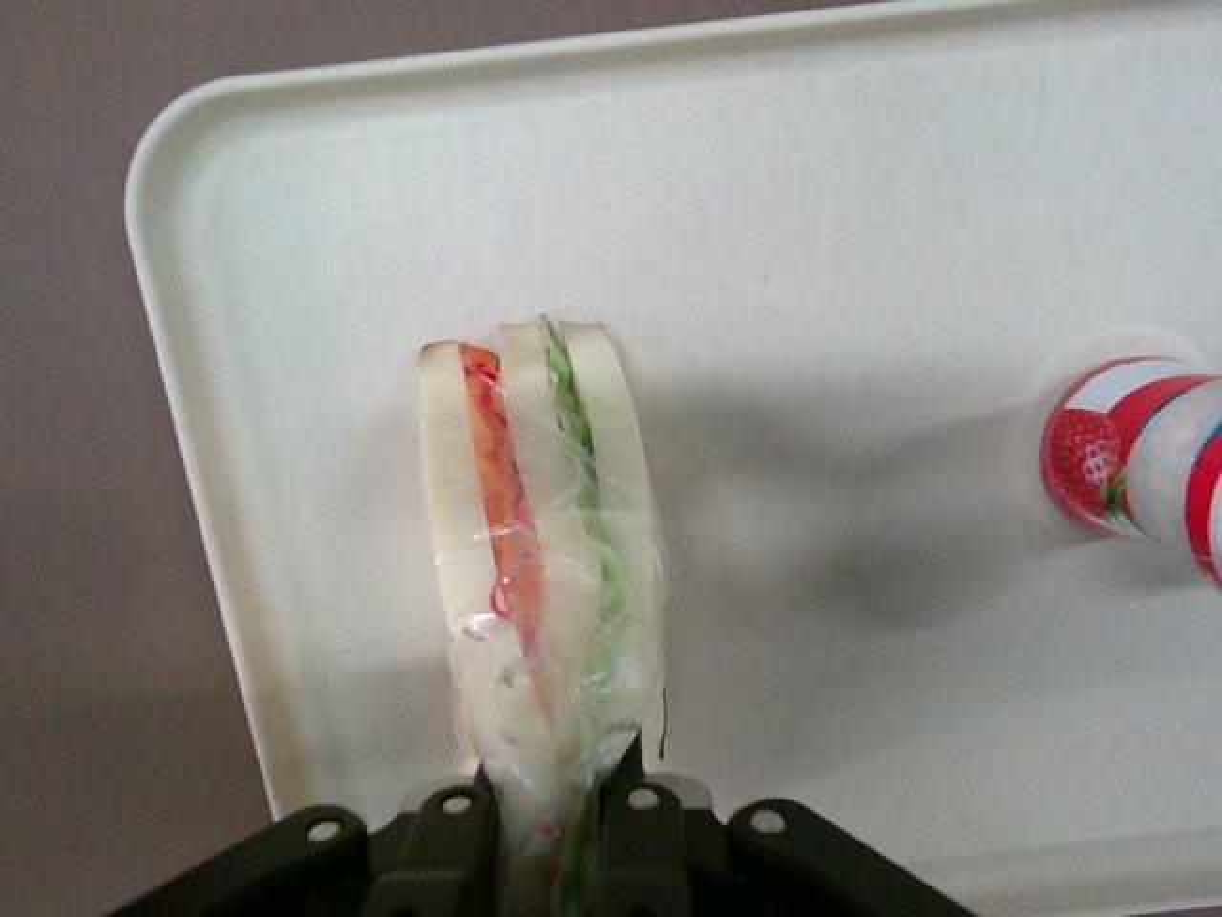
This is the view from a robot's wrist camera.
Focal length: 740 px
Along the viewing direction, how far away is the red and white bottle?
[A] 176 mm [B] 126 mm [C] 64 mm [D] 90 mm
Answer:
A
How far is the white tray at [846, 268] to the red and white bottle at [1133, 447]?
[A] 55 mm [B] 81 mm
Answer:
B
